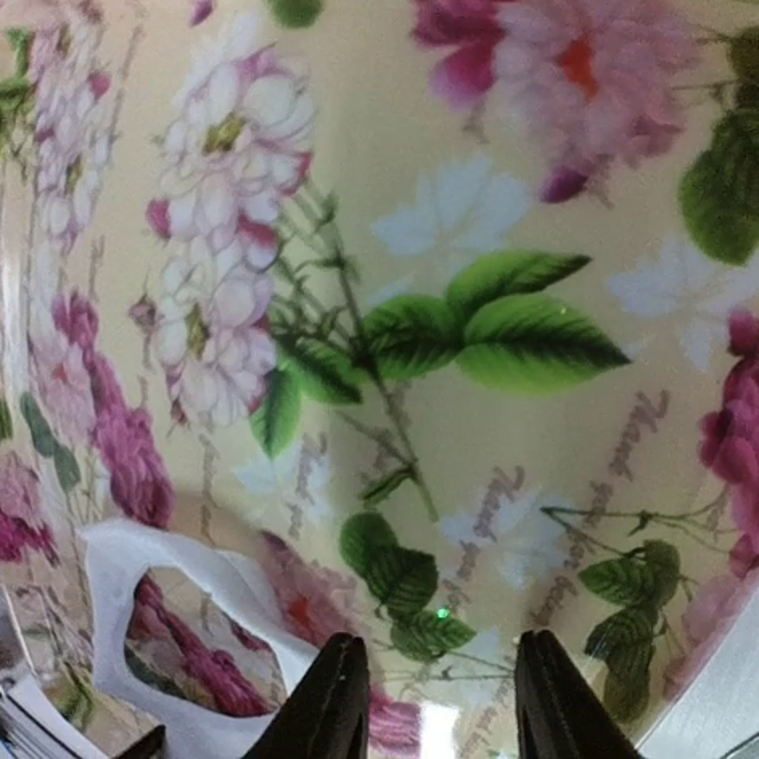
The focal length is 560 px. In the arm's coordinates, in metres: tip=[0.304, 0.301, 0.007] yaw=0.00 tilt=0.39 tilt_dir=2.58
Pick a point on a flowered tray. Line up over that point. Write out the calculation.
Flowered tray: pixel (460, 304)
Spot straight below the gripper: (471, 626)
Error right in the image: about -0.002 m
Error up in the image: about 0.062 m
Image right, in the arm's axes = (cos(yaw), sin(yaw)) = (cos(0.00), sin(0.00)) = (1.000, 0.000)
Image up, in the arm's axes = (-sin(yaw), cos(yaw)) = (0.000, 1.000)
Move = error right * image right + error up * image up = -0.002 * (1.000, 0.000) + 0.062 * (0.000, 1.000) = (-0.002, 0.062) m
Target = tip + move = (0.304, 0.301) + (-0.002, 0.062) = (0.302, 0.363) m
Distance to move = sqrt((-0.002)^2 + 0.062^2) = 0.062 m
Lined up already (within 0.02 m)? 0.062 >= 0.02, so no
